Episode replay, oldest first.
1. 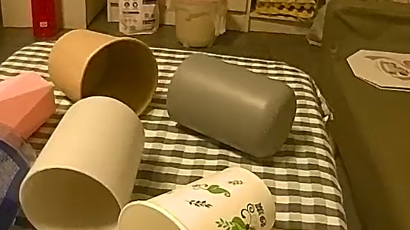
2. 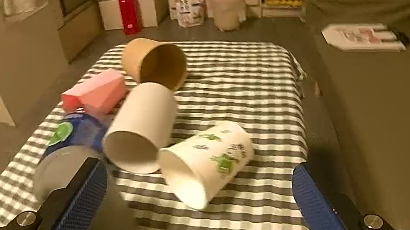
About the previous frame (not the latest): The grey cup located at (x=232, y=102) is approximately 7.0 centimetres in width.
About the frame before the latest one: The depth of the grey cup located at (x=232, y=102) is 36.7 centimetres.
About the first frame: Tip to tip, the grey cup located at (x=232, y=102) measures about 11.4 centimetres.
